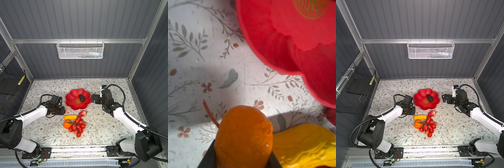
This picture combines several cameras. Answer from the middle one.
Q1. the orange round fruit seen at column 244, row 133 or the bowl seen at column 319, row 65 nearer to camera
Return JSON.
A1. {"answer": "orange round fruit"}

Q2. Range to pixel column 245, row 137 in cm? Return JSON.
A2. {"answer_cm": 6.9}

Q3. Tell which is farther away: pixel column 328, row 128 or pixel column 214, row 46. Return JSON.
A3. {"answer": "pixel column 328, row 128"}

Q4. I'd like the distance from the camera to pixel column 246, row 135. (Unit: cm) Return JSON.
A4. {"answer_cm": 7.0}

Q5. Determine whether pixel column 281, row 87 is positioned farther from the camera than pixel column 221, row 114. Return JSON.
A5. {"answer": true}

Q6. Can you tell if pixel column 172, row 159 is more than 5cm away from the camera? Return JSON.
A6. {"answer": true}

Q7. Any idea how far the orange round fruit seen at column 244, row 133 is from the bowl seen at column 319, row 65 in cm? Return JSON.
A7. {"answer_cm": 13.1}

